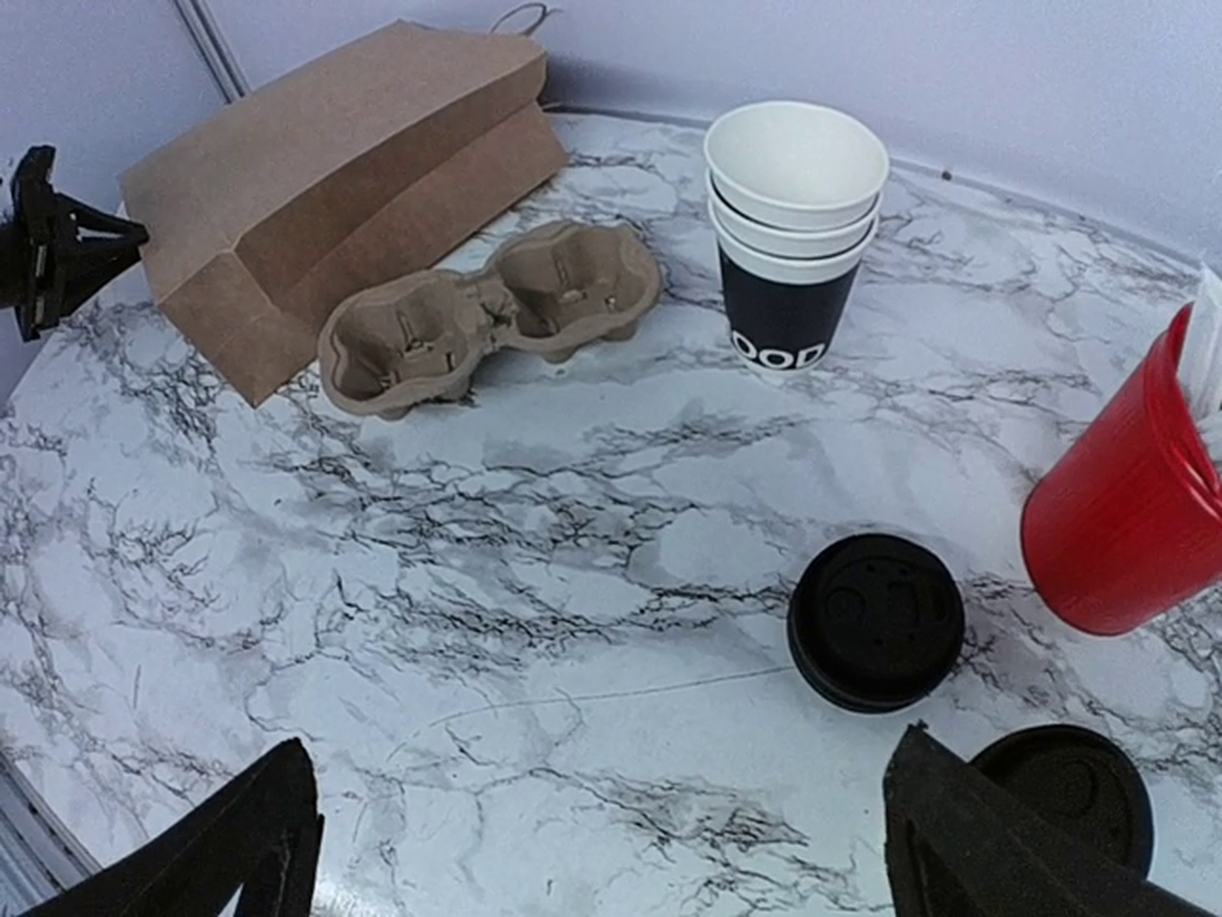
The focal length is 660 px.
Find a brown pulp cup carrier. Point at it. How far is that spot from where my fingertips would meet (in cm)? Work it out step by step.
Where the fingertips would meet: pixel (602, 787), depth ≈ 9.4 cm
Brown pulp cup carrier: pixel (566, 285), depth ≈ 42.9 cm
Ahead = object depth - fingertip depth = 42.9 - 9.4 = 33.5 cm
Right of the fingertips ≈ -2.1 cm
Down from the fingertips ≈ -16.3 cm
Distance = √(ahead² + right² + down²) = √(33.5² + (-2.1)² + (-16.3)²) = 37.3 cm
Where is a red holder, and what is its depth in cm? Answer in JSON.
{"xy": [1121, 524], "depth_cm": 21.9}
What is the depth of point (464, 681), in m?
0.319
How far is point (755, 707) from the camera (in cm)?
29.3
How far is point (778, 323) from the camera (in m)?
0.331
